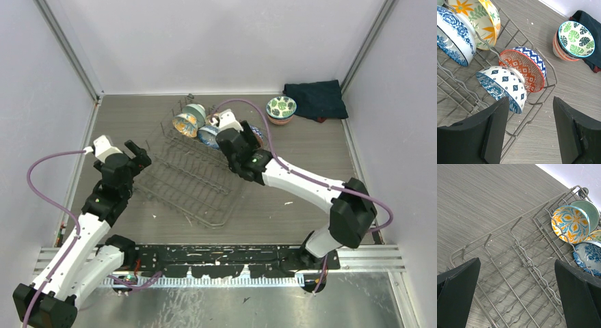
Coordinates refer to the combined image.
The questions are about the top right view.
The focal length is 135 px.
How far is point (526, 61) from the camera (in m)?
0.33
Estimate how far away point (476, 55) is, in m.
0.32
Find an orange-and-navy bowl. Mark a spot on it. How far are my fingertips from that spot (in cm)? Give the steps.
Where the fingertips would meet: pixel (530, 99), depth ≈ 14.9 cm
Orange-and-navy bowl: pixel (527, 70), depth ≈ 34.1 cm
Forward = object depth − fingertip depth = 34.1 − 14.9 = 19.2 cm
Right of the fingertips ≈ -1.0 cm
Down from the fingertips ≈ -5.2 cm
Distance = √(forward² + right² + down²) = √(19.2² + (-1.0)² + (-5.2)²) = 19.9 cm
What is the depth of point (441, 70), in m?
0.28
